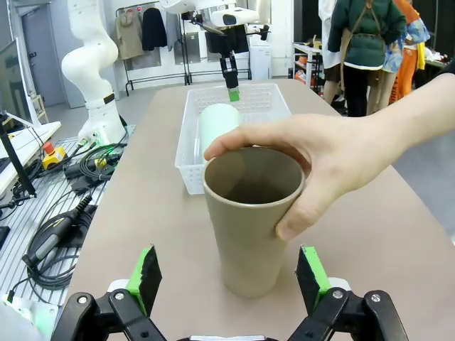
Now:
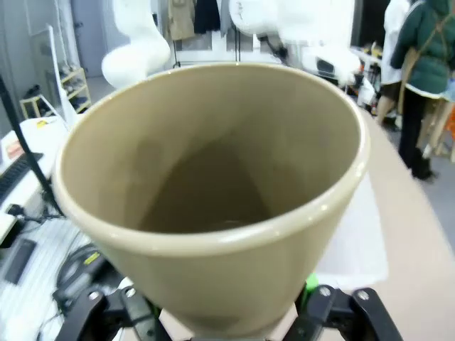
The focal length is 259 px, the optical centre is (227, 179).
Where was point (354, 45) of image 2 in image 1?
[297, 41]
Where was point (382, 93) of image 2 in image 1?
[326, 78]
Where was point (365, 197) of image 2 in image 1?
hidden
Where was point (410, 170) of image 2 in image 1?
hidden
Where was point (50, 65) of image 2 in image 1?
[16, 72]
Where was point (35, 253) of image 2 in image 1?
[10, 236]
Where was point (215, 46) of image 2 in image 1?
[163, 61]
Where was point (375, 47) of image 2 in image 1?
[315, 39]
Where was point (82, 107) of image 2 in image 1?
hidden
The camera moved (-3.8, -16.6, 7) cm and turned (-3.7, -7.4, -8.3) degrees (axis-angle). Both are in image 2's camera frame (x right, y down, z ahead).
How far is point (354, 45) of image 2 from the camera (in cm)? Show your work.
Match in image 1: (297, 41)
Lens distortion: too large to triangulate
Depth by eye ≈ 334.8 cm
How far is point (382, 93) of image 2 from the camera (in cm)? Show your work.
Match in image 1: (326, 78)
Lens distortion: too large to triangulate
Depth by eye ≈ 193.5 cm
